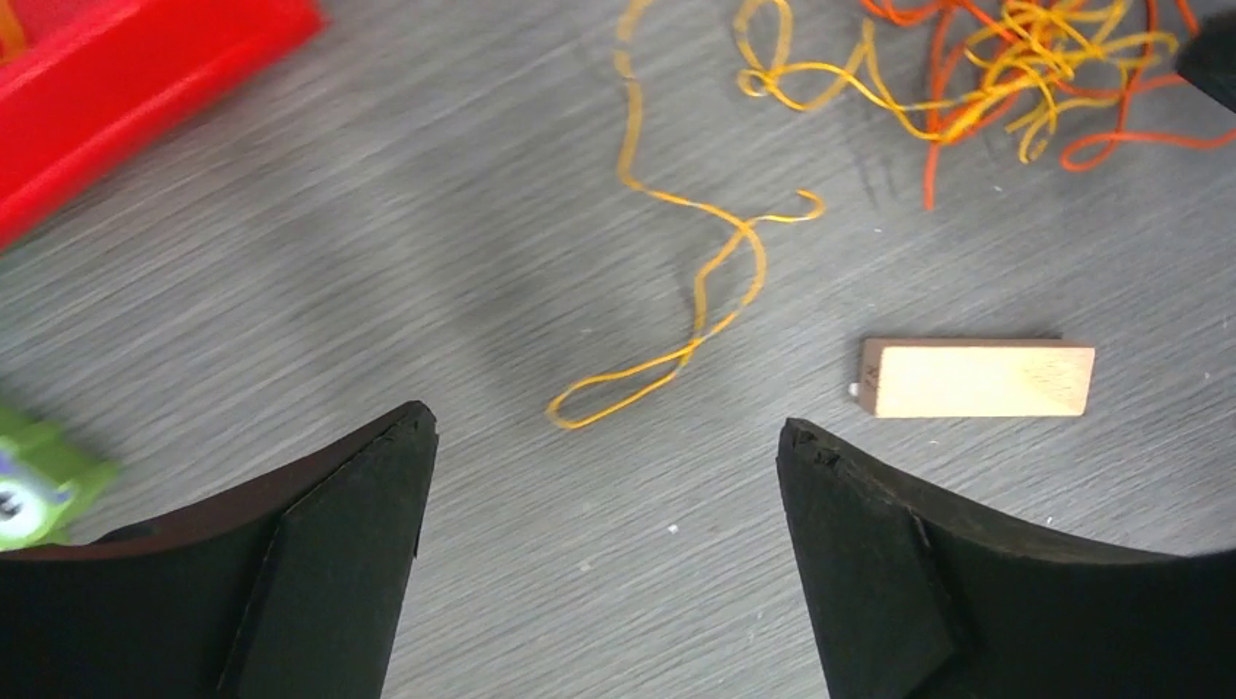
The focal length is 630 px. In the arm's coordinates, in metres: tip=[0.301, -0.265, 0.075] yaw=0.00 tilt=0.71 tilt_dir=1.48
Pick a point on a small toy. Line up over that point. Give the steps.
Small toy: pixel (53, 479)
Going straight down, the gripper lands at: (594, 374)
Gap right in the picture ≈ -0.164 m
Gap up in the picture ≈ -0.027 m
Picture right, in the arm's axes = (cos(yaw), sin(yaw)) = (cos(0.00), sin(0.00)) = (1.000, 0.000)
Picture up, in the arm's axes = (-sin(yaw), cos(yaw)) = (0.000, 1.000)
Move = gap right × picture right + gap up × picture up = -0.164 × (1.000, 0.000) + (-0.027) × (0.000, 1.000) = (-0.164, -0.027) m
Goal = tip + move = (0.301, -0.265) + (-0.164, -0.027) = (0.137, -0.292) m
Distance to move = √((-0.164)² + (-0.027)²) = 0.166 m
Lined up to begin with (within 0.02 m)? 0.166 ≥ 0.02, so no
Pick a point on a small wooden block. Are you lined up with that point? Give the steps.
Small wooden block: pixel (929, 377)
Going straight down, the gripper lands at: (594, 374)
Gap right in the picture ≈ 0.110 m
Gap up in the picture ≈ -0.001 m
Picture right, in the arm's axes = (cos(yaw), sin(yaw)) = (cos(0.00), sin(0.00)) = (1.000, 0.000)
Picture up, in the arm's axes = (-sin(yaw), cos(yaw)) = (0.000, 1.000)
Move = gap right × picture right + gap up × picture up = 0.110 × (1.000, 0.000) + (-0.001) × (0.000, 1.000) = (0.110, -0.001) m
Goal = tip + move = (0.301, -0.265) + (0.110, -0.001) = (0.411, -0.266) m
Distance to move = √(0.110² + (-0.001)²) = 0.110 m
Lined up (within 0.02 m)? 0.110 ≥ 0.02, so no
